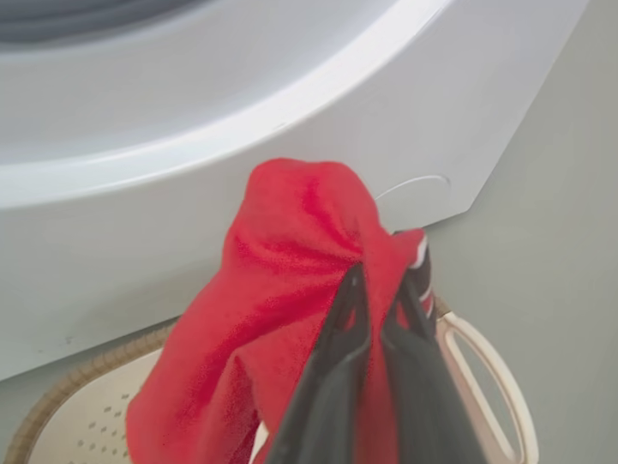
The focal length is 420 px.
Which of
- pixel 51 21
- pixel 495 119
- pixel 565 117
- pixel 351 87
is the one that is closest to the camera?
pixel 51 21

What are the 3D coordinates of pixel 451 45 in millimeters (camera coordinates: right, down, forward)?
(87, -115, 255)

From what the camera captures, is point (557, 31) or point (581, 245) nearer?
point (557, 31)

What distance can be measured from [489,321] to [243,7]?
0.39 m

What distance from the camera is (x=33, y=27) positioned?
20.2 cm

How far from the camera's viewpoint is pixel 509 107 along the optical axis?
33.2cm

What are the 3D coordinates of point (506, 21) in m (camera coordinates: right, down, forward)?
(0.122, -0.133, 0.252)

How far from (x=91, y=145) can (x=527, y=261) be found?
45.8cm

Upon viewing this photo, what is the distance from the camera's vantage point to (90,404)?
310mm

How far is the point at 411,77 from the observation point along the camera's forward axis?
26.6 centimetres

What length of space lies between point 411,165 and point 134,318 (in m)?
0.28

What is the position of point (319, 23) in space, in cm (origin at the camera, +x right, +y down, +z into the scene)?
(0.6, -11.5, 24.1)

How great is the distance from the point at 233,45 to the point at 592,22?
2.695 ft

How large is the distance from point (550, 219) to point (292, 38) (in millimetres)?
434

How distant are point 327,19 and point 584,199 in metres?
0.47

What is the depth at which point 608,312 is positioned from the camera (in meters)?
0.45

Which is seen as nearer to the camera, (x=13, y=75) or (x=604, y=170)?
(x=13, y=75)

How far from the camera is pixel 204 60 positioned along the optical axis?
24.0 cm

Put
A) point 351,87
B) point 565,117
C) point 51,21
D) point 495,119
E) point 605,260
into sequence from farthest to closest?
point 565,117, point 605,260, point 495,119, point 351,87, point 51,21

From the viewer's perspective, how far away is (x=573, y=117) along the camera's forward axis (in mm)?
613

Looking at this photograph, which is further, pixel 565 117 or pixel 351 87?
pixel 565 117

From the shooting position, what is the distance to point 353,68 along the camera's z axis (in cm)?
25.8

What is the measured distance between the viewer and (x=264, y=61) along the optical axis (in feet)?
0.82
